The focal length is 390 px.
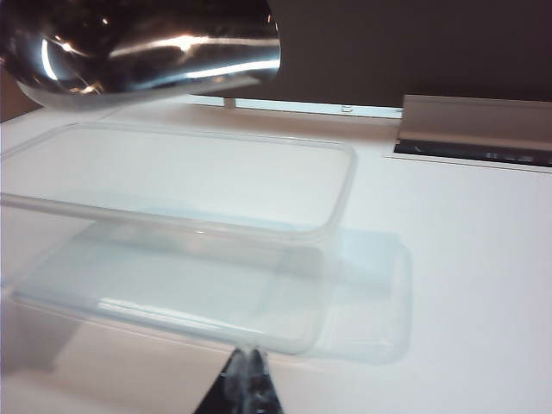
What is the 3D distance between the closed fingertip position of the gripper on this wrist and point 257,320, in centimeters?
21.1

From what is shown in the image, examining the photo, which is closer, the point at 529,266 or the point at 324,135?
the point at 529,266

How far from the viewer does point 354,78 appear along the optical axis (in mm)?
612

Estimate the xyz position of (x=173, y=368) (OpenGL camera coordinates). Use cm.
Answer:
(-7.3, -11.1, -26.7)

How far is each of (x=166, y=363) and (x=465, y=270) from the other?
252mm

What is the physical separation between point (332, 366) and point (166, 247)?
0.203m

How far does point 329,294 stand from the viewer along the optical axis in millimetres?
321

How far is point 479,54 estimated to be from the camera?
21.21 inches

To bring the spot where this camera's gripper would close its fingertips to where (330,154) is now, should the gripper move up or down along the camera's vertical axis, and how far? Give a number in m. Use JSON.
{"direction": "up", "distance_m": 0.078}

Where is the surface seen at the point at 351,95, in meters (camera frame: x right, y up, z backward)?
(0.113, 0.176, -0.627)

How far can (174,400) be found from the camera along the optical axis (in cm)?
24.7

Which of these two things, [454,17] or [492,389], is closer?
[492,389]

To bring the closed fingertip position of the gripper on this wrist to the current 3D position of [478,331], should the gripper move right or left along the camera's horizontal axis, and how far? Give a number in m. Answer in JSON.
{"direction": "right", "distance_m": 0.150}

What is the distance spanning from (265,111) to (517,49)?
0.397 m

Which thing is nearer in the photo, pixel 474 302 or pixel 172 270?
pixel 474 302

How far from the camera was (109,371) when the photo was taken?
0.268 metres

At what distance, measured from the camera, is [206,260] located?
1.195 feet

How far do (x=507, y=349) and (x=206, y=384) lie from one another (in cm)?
20.3

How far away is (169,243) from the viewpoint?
39.0 cm

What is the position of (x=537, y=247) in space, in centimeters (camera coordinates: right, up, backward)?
(23.5, -3.8, -36.0)

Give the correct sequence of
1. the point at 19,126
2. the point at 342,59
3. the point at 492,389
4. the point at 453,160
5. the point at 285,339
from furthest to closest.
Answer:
the point at 19,126 → the point at 342,59 → the point at 453,160 → the point at 285,339 → the point at 492,389

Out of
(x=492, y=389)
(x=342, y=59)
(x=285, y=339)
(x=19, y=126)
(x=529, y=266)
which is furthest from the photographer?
(x=19, y=126)

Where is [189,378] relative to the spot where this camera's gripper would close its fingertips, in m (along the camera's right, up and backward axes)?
(-0.052, -0.077, -0.165)

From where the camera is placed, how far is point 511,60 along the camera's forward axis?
20.87 inches

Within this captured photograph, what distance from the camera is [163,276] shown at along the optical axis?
13.74 inches

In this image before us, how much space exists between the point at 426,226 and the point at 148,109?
0.587 metres

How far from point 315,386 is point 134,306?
0.524 ft
